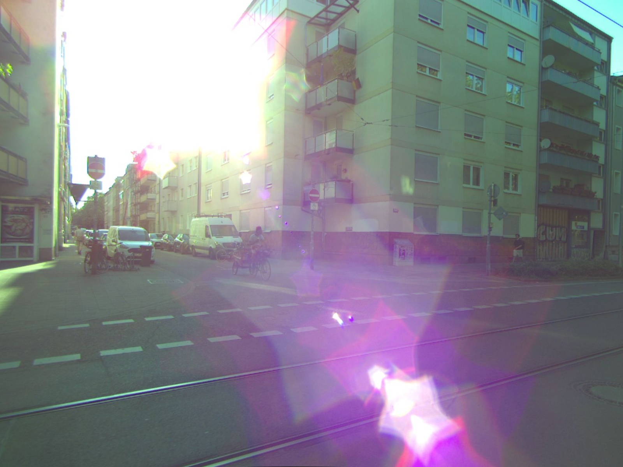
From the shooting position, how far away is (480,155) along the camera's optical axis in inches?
937

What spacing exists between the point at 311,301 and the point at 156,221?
5318cm

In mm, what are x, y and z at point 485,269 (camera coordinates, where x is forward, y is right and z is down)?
(16607, 7370, 1471)

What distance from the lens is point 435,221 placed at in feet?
71.4

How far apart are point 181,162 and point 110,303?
37.5 m

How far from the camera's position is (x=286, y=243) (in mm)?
23317

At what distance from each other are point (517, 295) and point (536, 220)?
20206 millimetres

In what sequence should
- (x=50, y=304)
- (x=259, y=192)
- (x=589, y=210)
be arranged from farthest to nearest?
(x=589, y=210), (x=259, y=192), (x=50, y=304)

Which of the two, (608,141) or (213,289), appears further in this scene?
(608,141)

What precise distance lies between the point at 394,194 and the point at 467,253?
6772 mm

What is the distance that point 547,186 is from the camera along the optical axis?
2986 centimetres

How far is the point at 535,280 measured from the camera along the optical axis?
49.6 feet

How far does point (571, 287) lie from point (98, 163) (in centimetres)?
1610

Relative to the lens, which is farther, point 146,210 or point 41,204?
point 146,210

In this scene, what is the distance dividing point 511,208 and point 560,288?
14.8 meters

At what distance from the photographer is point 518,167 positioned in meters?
26.1

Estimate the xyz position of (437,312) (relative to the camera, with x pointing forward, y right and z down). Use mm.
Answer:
(7902, 2549, 1543)

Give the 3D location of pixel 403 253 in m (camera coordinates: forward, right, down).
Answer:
(19.94, 4.71, 1.01)

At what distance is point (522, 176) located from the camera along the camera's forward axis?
86.2 ft

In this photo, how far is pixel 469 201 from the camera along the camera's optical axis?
2336 centimetres

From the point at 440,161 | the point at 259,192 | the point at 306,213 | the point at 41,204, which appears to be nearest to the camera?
the point at 41,204

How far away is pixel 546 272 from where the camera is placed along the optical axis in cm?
1653

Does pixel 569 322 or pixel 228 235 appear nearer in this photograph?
pixel 569 322
